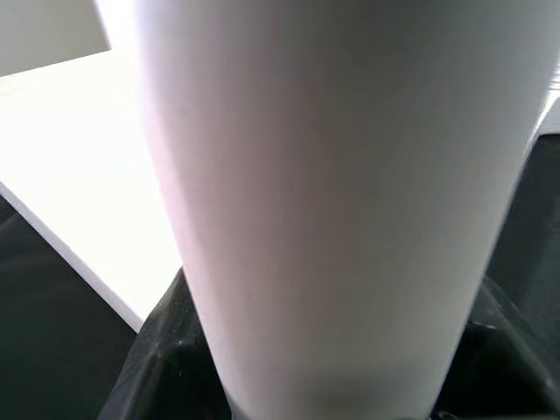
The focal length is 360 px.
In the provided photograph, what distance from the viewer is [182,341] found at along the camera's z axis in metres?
0.058

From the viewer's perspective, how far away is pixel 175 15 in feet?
0.125

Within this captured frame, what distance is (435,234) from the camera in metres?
0.051

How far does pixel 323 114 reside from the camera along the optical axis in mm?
42

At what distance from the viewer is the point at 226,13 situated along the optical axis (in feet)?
0.120

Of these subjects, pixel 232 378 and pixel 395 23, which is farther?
pixel 232 378

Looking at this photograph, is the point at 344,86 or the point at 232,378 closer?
the point at 344,86

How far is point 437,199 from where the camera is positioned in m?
0.048

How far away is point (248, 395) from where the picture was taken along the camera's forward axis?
0.197 feet

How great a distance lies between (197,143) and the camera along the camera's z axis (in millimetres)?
47

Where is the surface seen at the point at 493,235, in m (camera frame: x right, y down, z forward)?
(0.036, 0.005, 0.060)

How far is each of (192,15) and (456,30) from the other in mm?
28

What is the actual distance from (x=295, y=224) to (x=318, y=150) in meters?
0.011

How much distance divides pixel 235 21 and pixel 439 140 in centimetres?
2.7

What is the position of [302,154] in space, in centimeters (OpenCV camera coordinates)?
(0.3, -0.6, 4.4)

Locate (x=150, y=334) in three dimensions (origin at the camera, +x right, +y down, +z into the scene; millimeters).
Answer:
(-22, 22, 61)

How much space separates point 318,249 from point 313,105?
0.020 m

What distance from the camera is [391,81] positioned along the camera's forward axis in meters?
0.039

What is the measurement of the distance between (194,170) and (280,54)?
0.020 metres

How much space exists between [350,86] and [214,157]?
2.0cm

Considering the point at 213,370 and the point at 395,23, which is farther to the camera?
the point at 213,370
